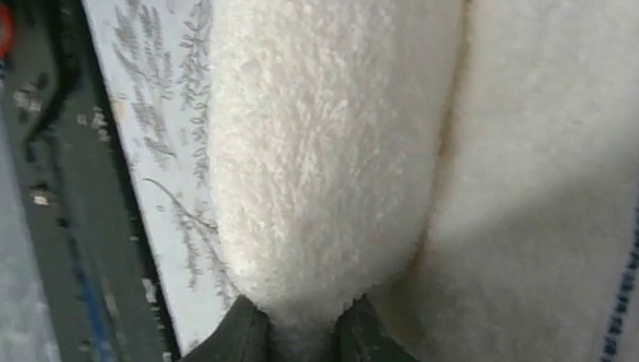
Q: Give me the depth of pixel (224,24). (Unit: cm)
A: In this image, the depth of pixel (224,24) is roughly 12 centimetres.
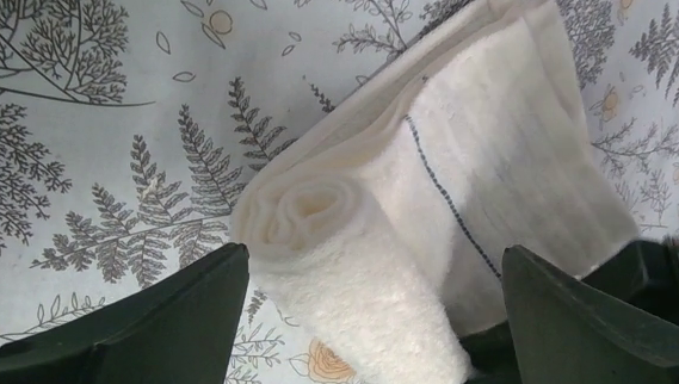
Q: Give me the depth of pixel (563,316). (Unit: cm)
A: In this image, the depth of pixel (563,316) is roughly 10 centimetres.
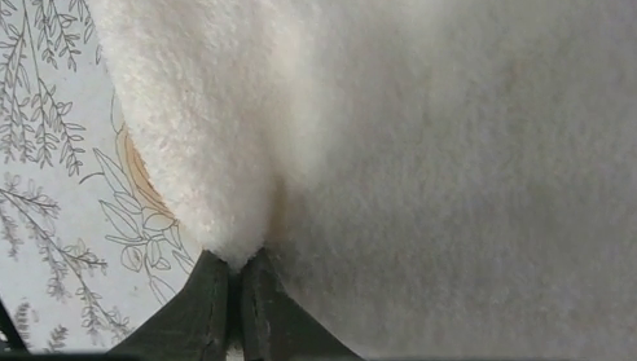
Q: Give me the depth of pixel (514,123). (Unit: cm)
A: In this image, the depth of pixel (514,123) is roughly 11 centimetres.
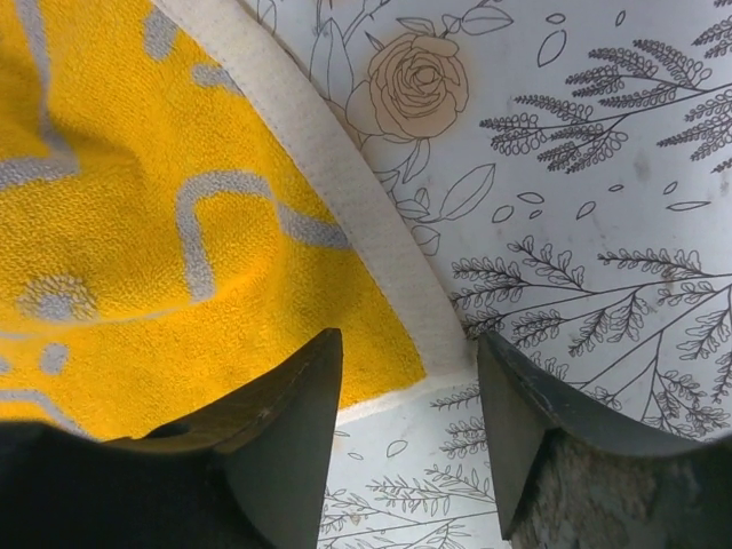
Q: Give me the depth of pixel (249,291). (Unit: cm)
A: In this image, the depth of pixel (249,291) is roughly 16 centimetres.
